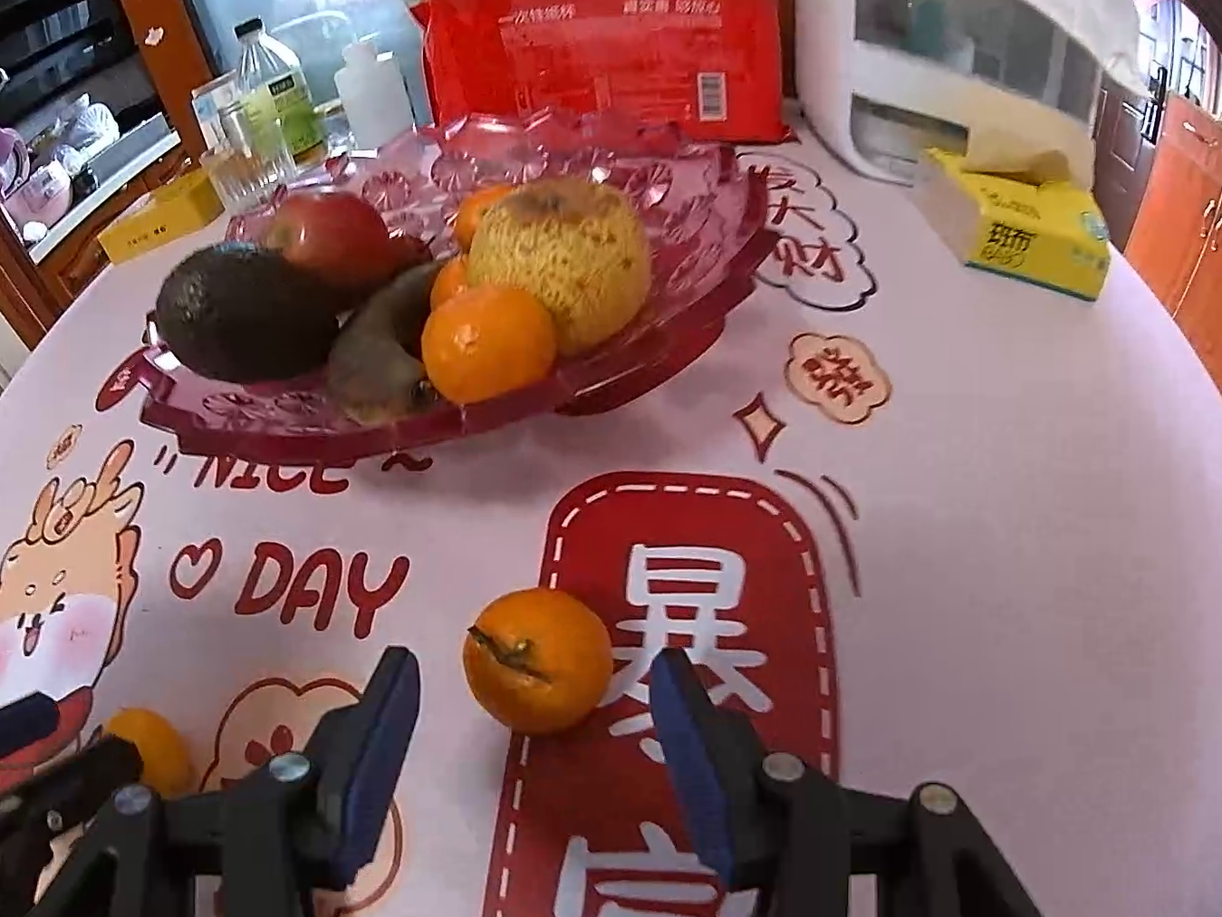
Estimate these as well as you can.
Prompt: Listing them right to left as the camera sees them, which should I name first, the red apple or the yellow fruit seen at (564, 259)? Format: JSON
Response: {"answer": "the yellow fruit"}

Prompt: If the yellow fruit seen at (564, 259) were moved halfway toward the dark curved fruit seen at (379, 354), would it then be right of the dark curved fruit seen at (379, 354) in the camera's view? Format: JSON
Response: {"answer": "yes"}

